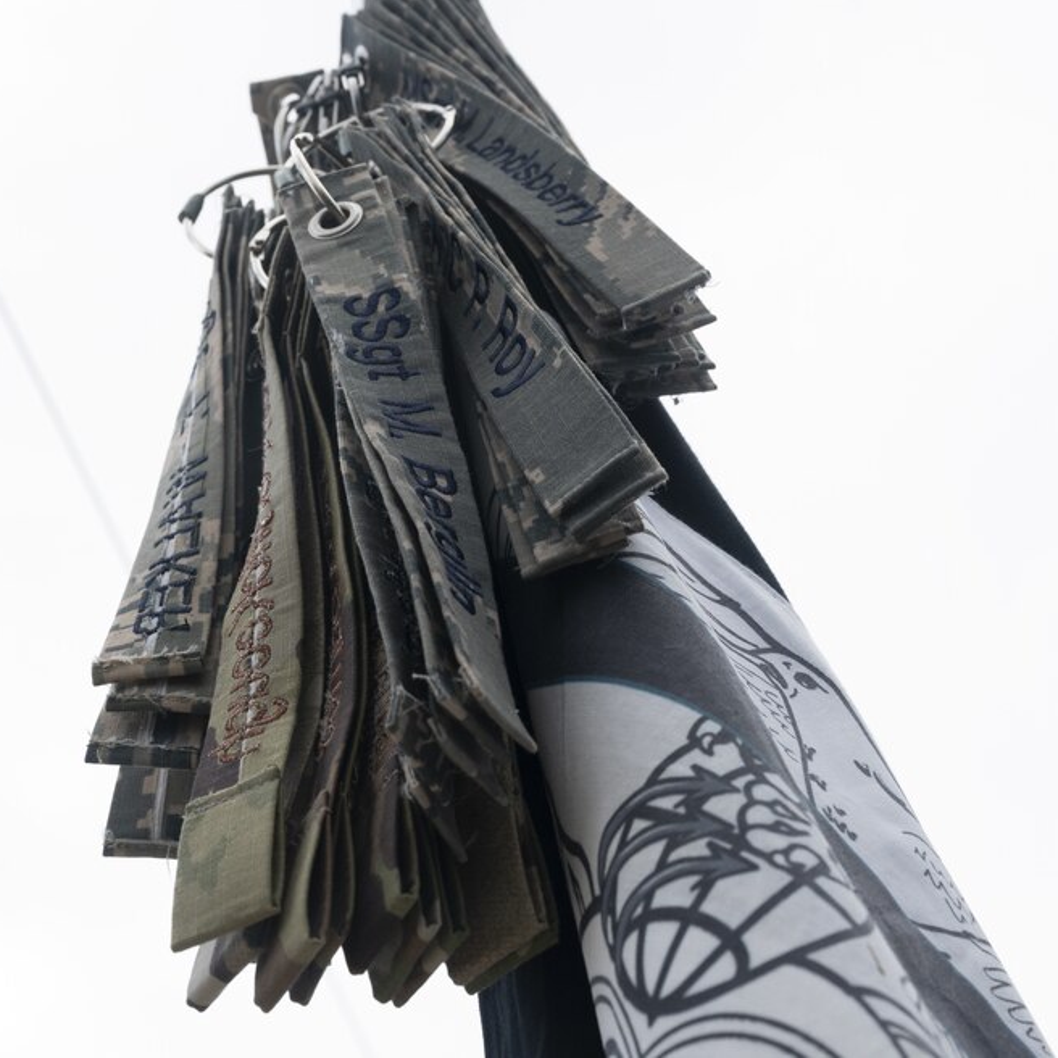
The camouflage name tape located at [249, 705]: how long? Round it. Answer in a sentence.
The actual length of the camouflage name tape located at [249, 705] is close to 5 in.
